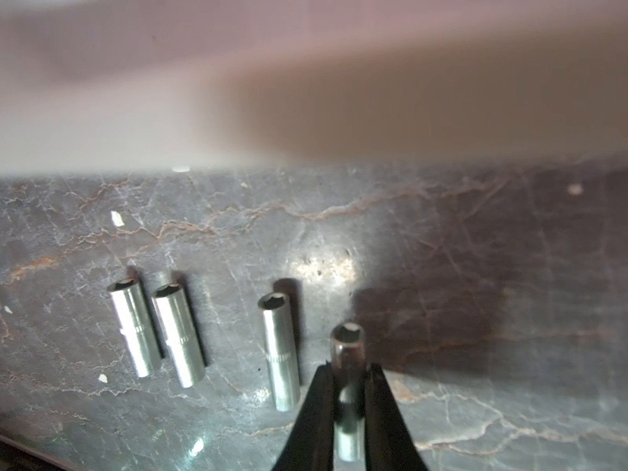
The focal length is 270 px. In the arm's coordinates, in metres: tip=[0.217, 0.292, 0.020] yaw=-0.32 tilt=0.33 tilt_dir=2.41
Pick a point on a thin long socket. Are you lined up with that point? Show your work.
Thin long socket: pixel (274, 308)
Going straight down, the gripper lands at: (348, 383)
Gap right in the image: about -0.028 m
Gap up in the image: about 0.022 m
Image right, in the arm's axes = (cos(yaw), sin(yaw)) = (cos(-0.32), sin(-0.32)) = (0.949, -0.315)
Image up, in the arm's axes = (-sin(yaw), cos(yaw)) = (0.315, 0.949)
Move = gap right * image right + gap up * image up = -0.028 * (0.949, -0.315) + 0.022 * (0.315, 0.949) = (-0.020, 0.030) m
Goal = tip + move = (0.217, 0.292) + (-0.020, 0.030) = (0.197, 0.322) m
Distance to move = sqrt((-0.020)^2 + 0.030^2) = 0.036 m
Lined up (within 0.02 m)? 0.036 >= 0.02, so no
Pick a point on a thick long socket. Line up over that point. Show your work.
Thick long socket: pixel (170, 300)
Going straight down, the gripper lands at: (348, 383)
Gap right in the image: about -0.080 m
Gap up in the image: about 0.016 m
Image right, in the arm's axes = (cos(yaw), sin(yaw)) = (cos(-0.32), sin(-0.32)) = (0.949, -0.315)
Image up, in the arm's axes = (-sin(yaw), cos(yaw)) = (0.315, 0.949)
Move = gap right * image right + gap up * image up = -0.080 * (0.949, -0.315) + 0.016 * (0.315, 0.949) = (-0.071, 0.040) m
Goal = tip + move = (0.217, 0.292) + (-0.071, 0.040) = (0.146, 0.332) m
Distance to move = sqrt((-0.071)^2 + 0.040^2) = 0.081 m
Lined up to begin with (within 0.02 m)? 0.081 >= 0.02, so no
